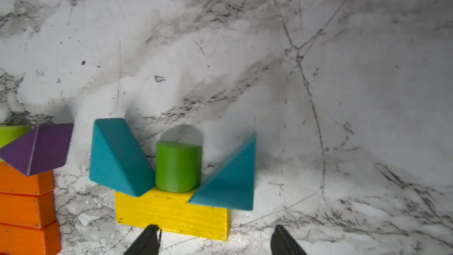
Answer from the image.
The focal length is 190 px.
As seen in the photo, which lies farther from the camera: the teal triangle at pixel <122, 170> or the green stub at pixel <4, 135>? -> The green stub is deeper.
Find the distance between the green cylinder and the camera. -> The depth is 0.131 metres.
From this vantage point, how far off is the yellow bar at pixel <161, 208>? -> The camera is 0.139 metres from the yellow bar at pixel <161, 208>.
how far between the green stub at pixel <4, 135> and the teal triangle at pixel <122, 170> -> I'd say 0.139 metres.
